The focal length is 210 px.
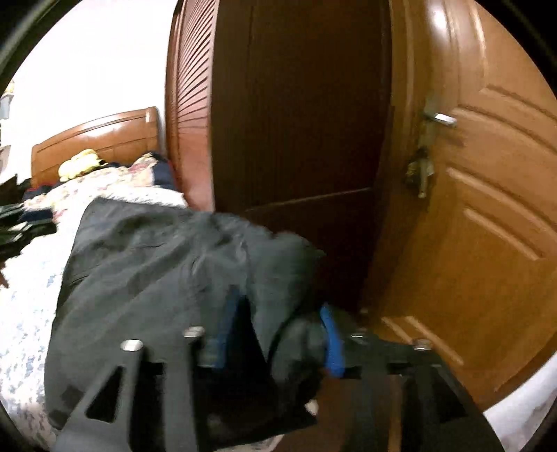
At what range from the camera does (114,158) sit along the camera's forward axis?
133.9cm

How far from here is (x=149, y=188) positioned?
27.84 inches

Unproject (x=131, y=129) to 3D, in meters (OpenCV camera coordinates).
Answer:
(-1.325, -0.959, 1.390)

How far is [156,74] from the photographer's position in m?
1.31

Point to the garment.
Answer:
(167, 264)

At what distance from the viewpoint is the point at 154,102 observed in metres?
1.46

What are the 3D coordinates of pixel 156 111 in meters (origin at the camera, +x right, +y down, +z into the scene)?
(-1.145, -1.154, 1.479)

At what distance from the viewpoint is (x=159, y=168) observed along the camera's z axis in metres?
1.02

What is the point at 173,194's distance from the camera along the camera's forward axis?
0.66 m

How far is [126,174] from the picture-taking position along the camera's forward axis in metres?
0.94

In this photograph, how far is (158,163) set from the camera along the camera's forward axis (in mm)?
1102
